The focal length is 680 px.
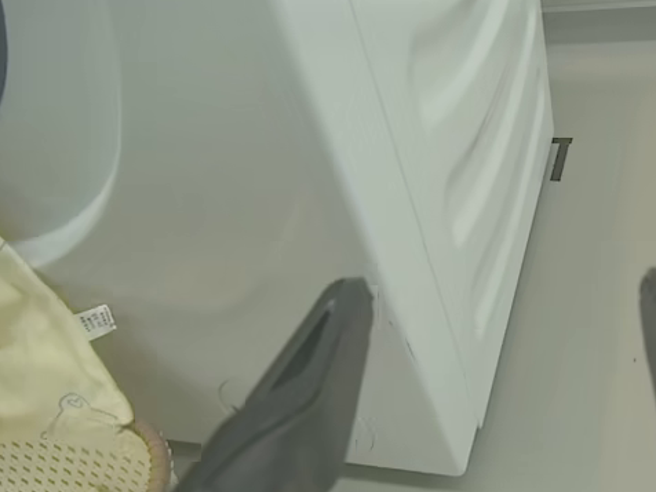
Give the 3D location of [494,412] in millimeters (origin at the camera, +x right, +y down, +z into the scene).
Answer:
(133, 135, 540)

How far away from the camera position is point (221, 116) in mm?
302

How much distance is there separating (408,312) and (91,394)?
8.15 inches

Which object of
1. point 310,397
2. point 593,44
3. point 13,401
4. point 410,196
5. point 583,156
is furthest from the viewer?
point 593,44

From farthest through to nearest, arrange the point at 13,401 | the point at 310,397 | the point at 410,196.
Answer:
the point at 13,401
the point at 410,196
the point at 310,397

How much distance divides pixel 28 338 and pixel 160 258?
12.3cm

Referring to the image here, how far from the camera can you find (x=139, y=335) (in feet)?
1.562

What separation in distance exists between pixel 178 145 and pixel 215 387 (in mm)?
224

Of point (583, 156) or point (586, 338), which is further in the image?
point (583, 156)

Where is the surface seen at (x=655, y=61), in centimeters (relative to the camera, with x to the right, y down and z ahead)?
(41.1, -23.5, 79.0)

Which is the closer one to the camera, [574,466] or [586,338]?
[574,466]

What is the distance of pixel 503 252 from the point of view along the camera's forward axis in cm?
54.3

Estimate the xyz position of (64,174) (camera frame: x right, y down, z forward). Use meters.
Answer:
(-0.135, -0.039, 0.406)

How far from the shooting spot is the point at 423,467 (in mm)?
492

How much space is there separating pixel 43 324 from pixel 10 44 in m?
0.184

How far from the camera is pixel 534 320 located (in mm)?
587

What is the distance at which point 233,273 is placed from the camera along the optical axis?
386 mm

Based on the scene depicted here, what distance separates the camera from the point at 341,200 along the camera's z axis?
31.5cm

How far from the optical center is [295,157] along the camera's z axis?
304 mm

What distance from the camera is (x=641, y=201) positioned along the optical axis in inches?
25.08

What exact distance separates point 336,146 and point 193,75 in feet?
0.204

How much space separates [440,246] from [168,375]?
215mm

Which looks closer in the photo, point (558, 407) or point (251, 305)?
point (251, 305)
